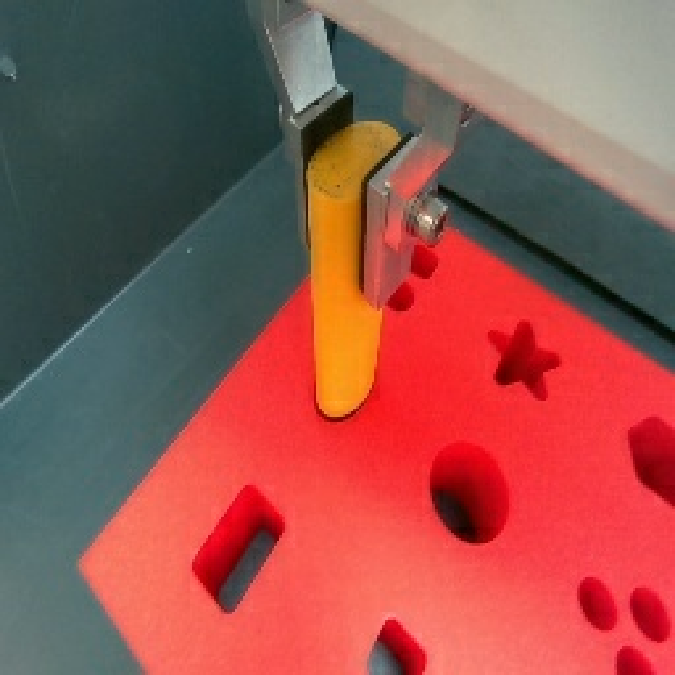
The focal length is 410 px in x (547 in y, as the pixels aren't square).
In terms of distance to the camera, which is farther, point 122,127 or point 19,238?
point 122,127

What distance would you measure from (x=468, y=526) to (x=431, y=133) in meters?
0.170

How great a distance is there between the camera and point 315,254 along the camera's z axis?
0.137 meters

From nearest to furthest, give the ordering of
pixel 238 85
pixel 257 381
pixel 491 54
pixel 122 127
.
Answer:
pixel 491 54, pixel 257 381, pixel 122 127, pixel 238 85

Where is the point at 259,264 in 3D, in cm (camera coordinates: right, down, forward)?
(-5.3, -4.1, 30.9)

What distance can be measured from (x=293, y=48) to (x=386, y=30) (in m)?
0.049

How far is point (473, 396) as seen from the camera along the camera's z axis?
204 millimetres

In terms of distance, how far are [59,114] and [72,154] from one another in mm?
18

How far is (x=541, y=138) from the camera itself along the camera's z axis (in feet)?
0.221

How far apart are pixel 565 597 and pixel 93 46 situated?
321 mm

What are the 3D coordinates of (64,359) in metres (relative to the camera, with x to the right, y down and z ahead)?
(-0.176, 0.011, 0.270)

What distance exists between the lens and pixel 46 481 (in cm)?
23.3

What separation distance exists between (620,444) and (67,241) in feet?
1.060

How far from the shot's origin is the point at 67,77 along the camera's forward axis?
234 mm

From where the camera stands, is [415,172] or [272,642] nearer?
[415,172]

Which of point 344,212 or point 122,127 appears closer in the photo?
point 344,212

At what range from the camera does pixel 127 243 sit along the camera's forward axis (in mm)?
291

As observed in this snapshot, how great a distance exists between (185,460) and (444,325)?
0.463 ft

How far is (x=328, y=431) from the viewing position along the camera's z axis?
0.195 m

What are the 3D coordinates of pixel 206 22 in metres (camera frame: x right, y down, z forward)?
(-0.086, -0.166, 0.286)

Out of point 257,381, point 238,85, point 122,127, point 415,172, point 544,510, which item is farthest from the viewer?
point 238,85

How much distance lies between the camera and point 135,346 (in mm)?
275

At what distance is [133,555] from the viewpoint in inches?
6.66
